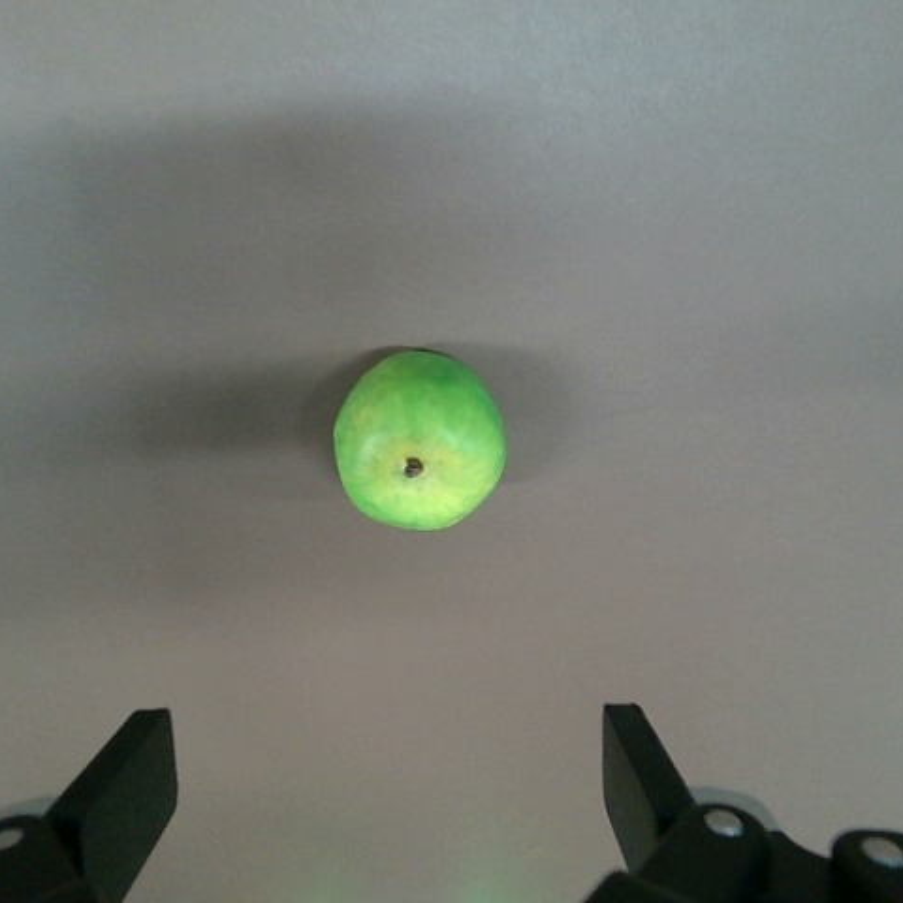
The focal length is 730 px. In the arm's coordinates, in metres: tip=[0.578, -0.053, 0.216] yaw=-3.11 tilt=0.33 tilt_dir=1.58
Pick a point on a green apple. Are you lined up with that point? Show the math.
Green apple: pixel (418, 433)
Spot straight below the gripper: (408, 431)
Offset right in the picture ≈ 0.004 m
Offset up in the picture ≈ -0.001 m
Picture right, in the arm's axes = (cos(yaw), sin(yaw)) = (cos(-3.11), sin(-3.11)) = (-1.000, -0.032)
Picture up, in the arm's axes = (-sin(yaw), cos(yaw)) = (0.032, -1.000)
Move = offset right * picture right + offset up * picture up = 0.004 * (-1.000, -0.032) + (-0.001) * (0.032, -1.000) = (-0.004, 0.001) m
New position = tip + move = (0.578, -0.053) + (-0.004, 0.001) = (0.574, -0.052) m
Length of the move = sqrt((-0.004)^2 + 0.001^2) = 0.004 m
Lined up (within 0.02 m)? 0.004 < 0.02, so yes
